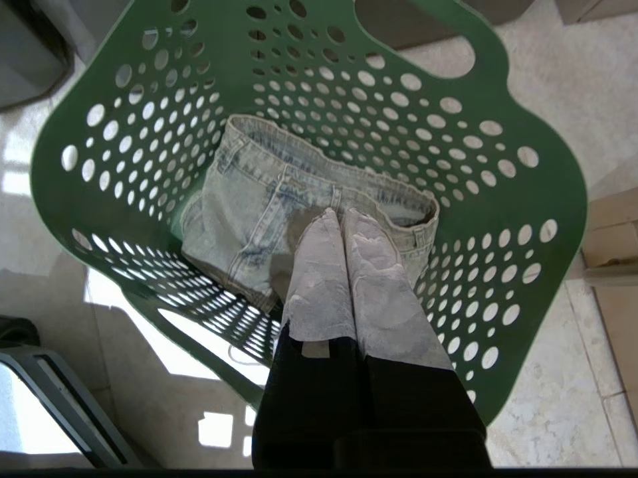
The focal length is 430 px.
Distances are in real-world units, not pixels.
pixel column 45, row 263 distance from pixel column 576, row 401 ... 0.79 m
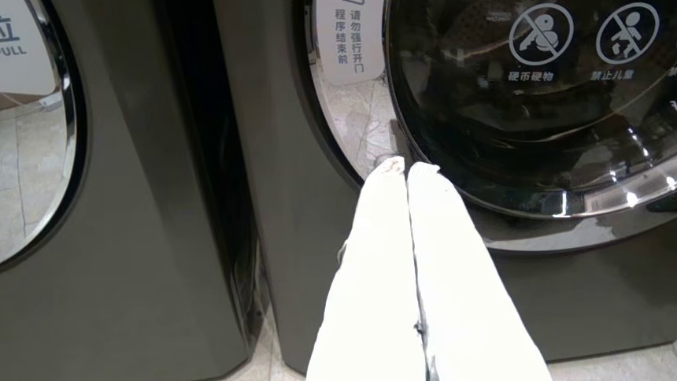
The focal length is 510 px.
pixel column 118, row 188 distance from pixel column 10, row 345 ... 0.33 m
